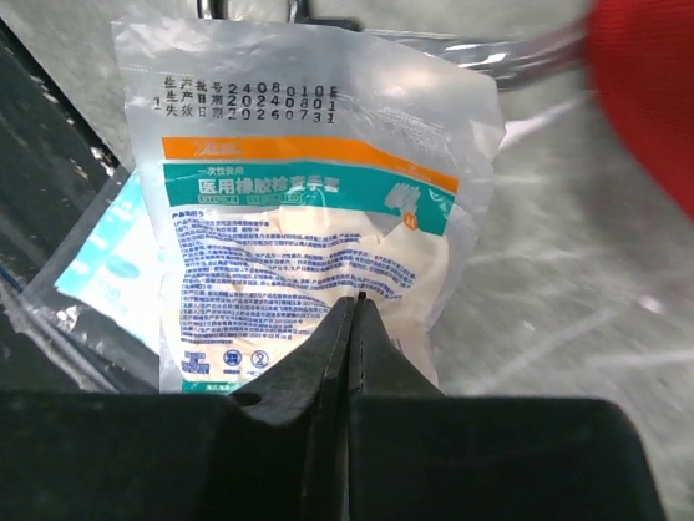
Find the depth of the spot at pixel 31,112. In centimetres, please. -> 16.3 centimetres
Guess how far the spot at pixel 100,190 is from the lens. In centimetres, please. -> 17.2 centimetres
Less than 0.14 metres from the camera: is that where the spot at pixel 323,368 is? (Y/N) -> Y
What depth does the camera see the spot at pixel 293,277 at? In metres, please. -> 0.146 metres
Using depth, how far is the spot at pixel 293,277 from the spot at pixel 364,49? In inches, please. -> 2.6 inches
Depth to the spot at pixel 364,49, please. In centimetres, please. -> 12.1 centimetres
